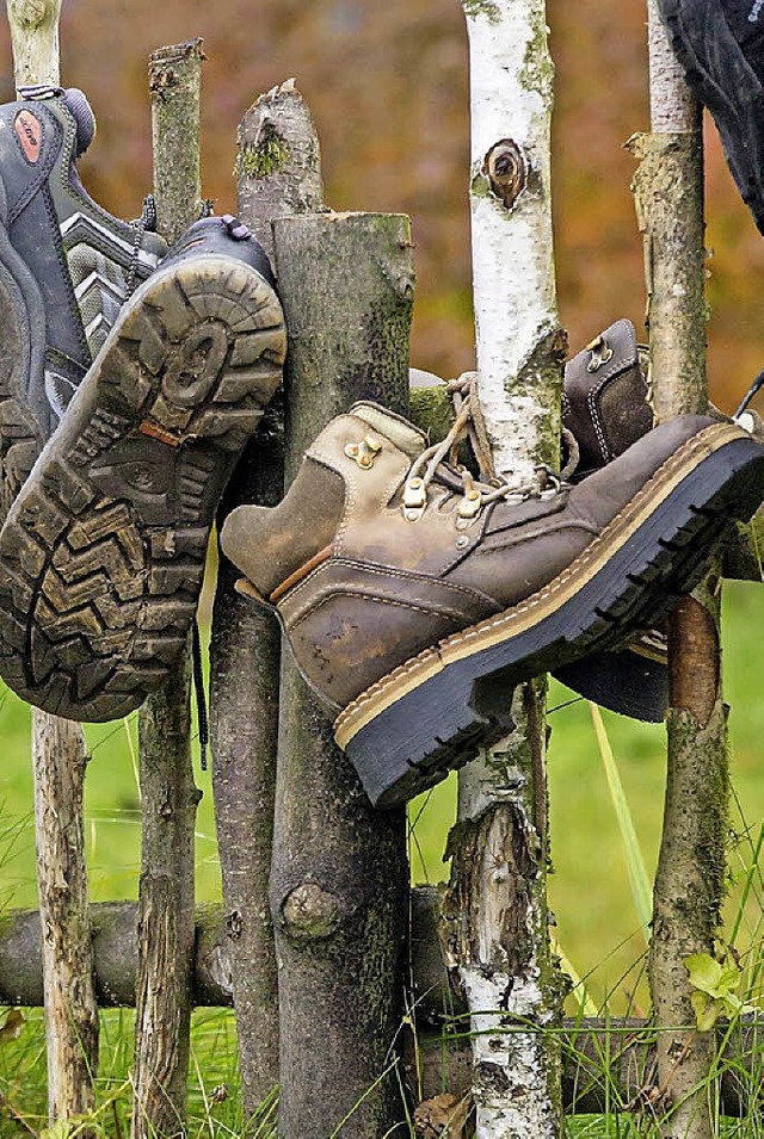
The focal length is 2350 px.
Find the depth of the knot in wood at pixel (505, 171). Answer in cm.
around 126.9 centimetres

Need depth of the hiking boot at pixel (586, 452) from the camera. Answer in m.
around 1.383 metres

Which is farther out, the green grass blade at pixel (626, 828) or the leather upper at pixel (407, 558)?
the green grass blade

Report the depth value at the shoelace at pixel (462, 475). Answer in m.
around 1.288 metres

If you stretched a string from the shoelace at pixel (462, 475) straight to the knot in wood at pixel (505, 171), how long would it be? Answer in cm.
around 16.6 centimetres

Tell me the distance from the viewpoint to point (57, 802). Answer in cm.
around 157.4 centimetres

